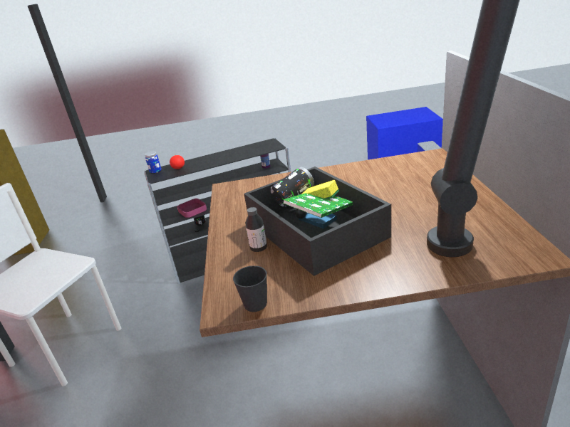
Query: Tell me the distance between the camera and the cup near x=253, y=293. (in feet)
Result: 4
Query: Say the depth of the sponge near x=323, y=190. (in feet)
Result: 5
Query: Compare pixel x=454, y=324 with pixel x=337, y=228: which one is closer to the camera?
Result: pixel x=337, y=228
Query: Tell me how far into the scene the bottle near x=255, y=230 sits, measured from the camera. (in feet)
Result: 5
